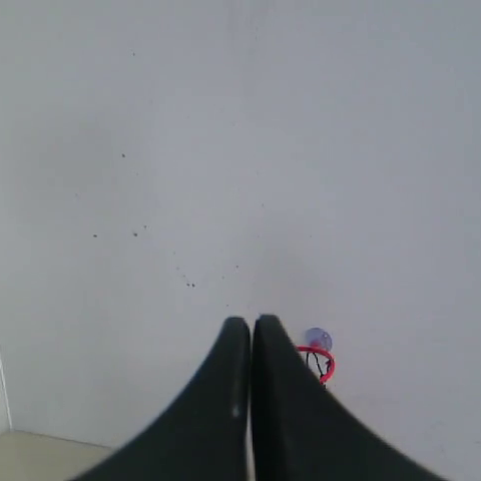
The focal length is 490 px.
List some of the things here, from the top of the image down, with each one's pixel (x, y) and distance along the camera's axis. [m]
1. purple round plastic object: [315, 337]; 0.732 m
2. red curved tube: [327, 376]; 0.697 m

